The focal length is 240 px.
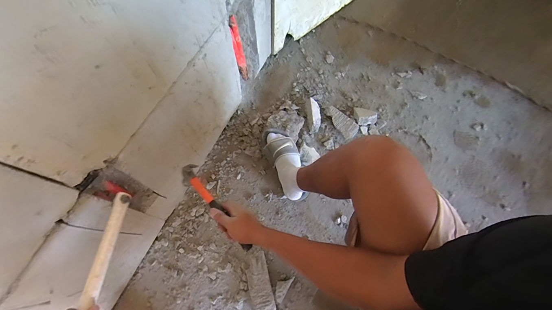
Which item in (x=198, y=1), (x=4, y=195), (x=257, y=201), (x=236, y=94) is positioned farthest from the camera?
(x=236, y=94)

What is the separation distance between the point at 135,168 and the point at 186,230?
1.010 feet

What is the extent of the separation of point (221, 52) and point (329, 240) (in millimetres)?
636

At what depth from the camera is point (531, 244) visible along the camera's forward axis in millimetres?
198

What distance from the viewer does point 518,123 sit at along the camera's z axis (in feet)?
3.059

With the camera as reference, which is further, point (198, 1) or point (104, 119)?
point (198, 1)

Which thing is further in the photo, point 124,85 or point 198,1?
point 198,1

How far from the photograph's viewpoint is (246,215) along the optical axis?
490 mm

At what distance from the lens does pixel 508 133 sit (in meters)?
0.914

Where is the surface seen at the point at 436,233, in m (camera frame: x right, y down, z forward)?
(0.233, 0.114, 0.351)

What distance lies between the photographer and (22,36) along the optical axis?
275 millimetres

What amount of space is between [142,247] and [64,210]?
316mm

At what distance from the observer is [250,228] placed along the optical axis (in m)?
0.470

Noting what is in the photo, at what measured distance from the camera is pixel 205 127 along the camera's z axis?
0.753 meters

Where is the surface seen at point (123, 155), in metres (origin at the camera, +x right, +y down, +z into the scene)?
(-0.308, 0.001, 0.488)

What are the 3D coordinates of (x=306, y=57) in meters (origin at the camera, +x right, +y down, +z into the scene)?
(0.131, -0.421, 1.036)

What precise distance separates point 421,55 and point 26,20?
1.229 m

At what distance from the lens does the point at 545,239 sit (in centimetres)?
19.3

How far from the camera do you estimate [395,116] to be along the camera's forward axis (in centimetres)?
92.9

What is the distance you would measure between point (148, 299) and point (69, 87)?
0.622 metres

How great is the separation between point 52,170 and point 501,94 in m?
1.418

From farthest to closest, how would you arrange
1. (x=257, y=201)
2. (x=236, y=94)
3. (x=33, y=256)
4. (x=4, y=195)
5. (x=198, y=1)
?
(x=236, y=94)
(x=257, y=201)
(x=198, y=1)
(x=33, y=256)
(x=4, y=195)
